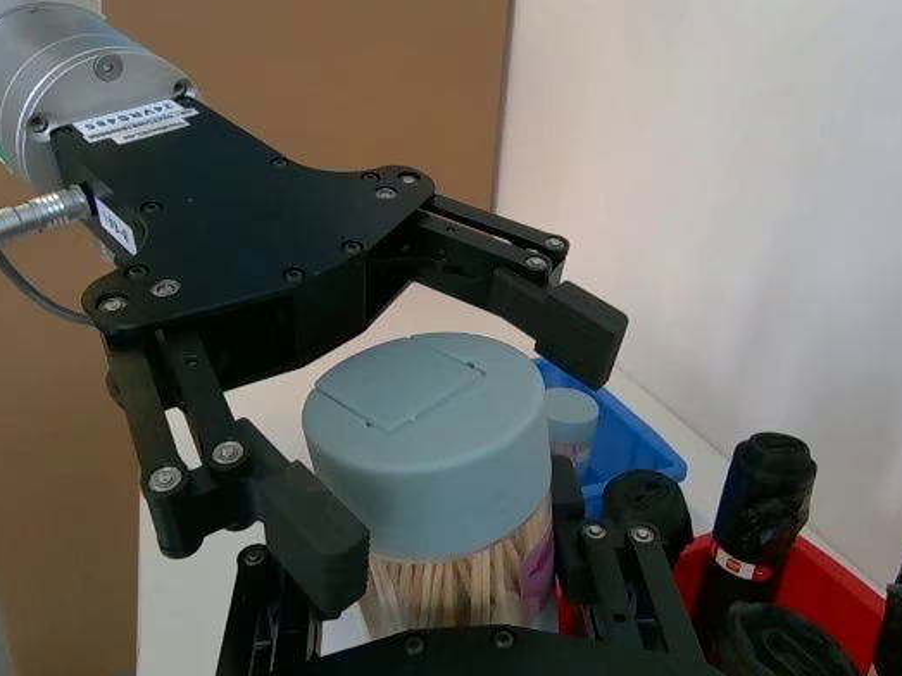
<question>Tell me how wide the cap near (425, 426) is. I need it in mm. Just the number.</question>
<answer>45</answer>
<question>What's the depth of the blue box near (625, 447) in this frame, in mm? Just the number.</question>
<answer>536</answer>
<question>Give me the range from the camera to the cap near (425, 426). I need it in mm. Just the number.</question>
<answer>123</answer>
